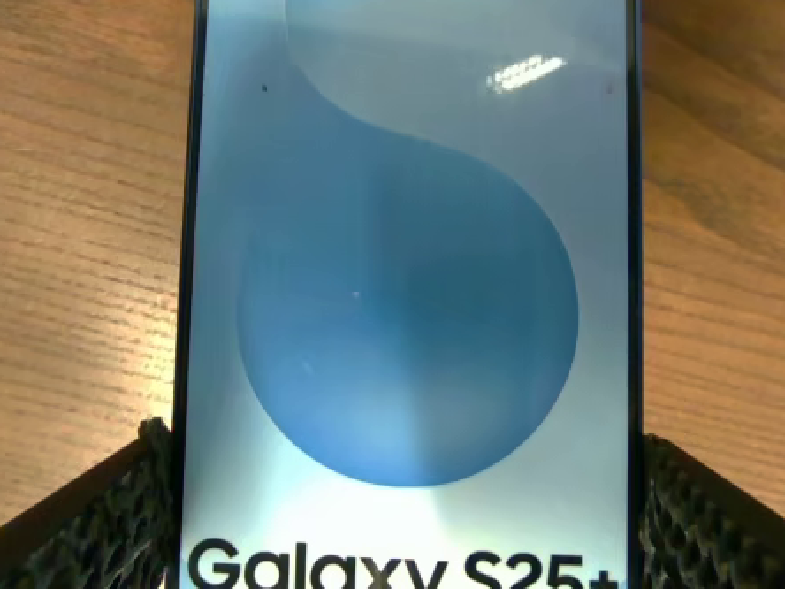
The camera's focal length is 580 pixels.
**Question:** Along the approach direction, how far must the gripper still advance to reach the phone? Measure in centimetres.
**Answer:** 0.8cm

**Question:** Horizontal and vertical move so the jaws point at the phone? Measure in centimetres.
**Answer:** 0.1cm to the right, then 3.3cm up

